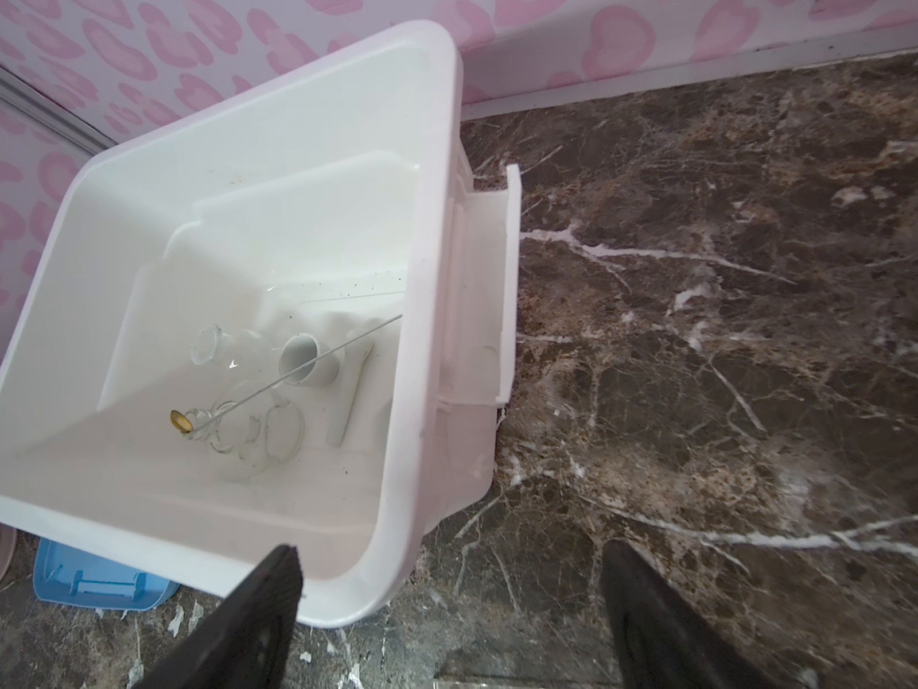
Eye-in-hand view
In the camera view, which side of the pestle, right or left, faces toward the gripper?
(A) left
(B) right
(B) right
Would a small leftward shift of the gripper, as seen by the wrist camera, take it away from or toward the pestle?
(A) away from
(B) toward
(B) toward
